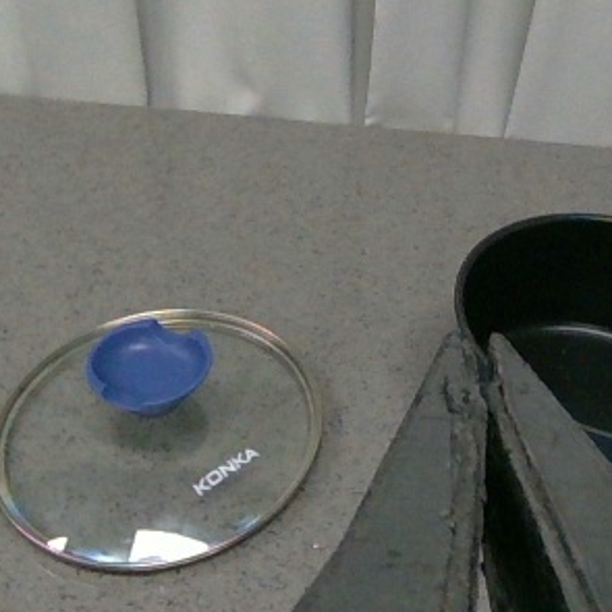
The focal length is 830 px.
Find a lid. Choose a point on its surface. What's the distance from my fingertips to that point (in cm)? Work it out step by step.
Where the fingertips would meet: at (471, 361), depth ≈ 10.2 cm
Lid: at (154, 476), depth ≈ 41.4 cm
Forward = object depth − fingertip depth = 41.4 − 10.2 = 31.2 cm
Right of the fingertips ≈ -12.7 cm
Down from the fingertips ≈ 11.5 cm
Distance = √(forward² + right² + down²) = √(31.2² + (-12.7)² + 11.5²) = 35.6 cm
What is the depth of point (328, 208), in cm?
62.6
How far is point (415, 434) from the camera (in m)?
0.079
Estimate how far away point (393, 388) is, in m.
0.477
